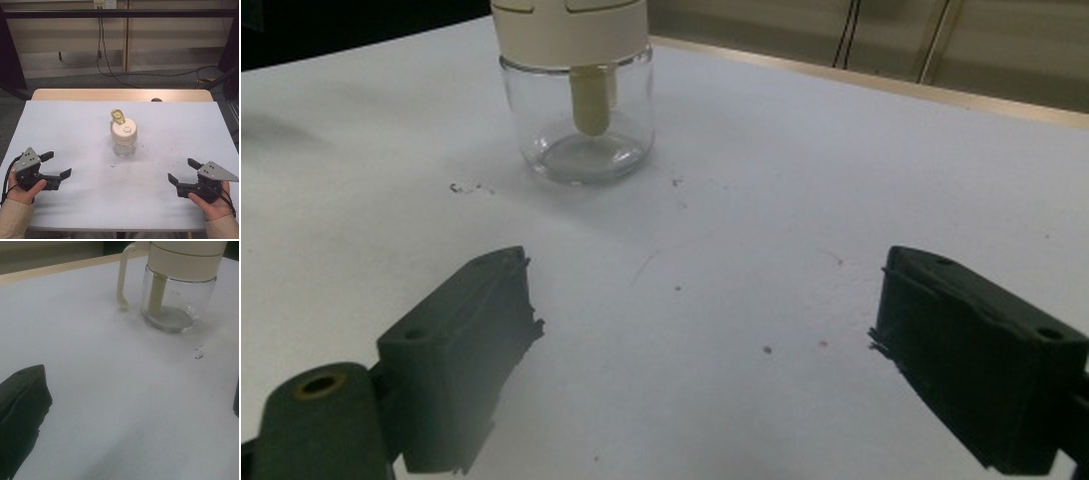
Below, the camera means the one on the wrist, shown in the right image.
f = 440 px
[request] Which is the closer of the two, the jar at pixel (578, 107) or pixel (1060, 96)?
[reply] The jar at pixel (578, 107)
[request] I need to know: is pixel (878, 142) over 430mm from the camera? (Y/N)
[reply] N
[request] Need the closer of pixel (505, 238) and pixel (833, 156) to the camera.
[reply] Pixel (505, 238)
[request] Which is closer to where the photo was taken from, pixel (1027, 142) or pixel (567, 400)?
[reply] Pixel (567, 400)
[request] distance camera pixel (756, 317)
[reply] 177mm
